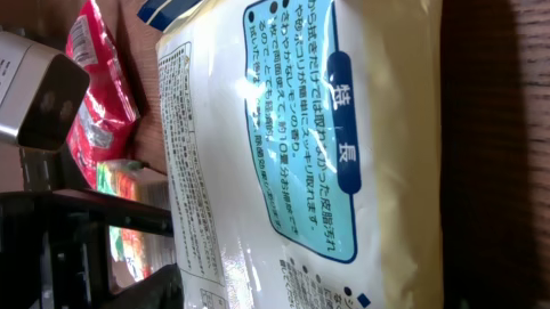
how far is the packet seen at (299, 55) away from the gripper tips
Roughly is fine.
6 cm in a straight line.
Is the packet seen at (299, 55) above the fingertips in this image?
Yes.
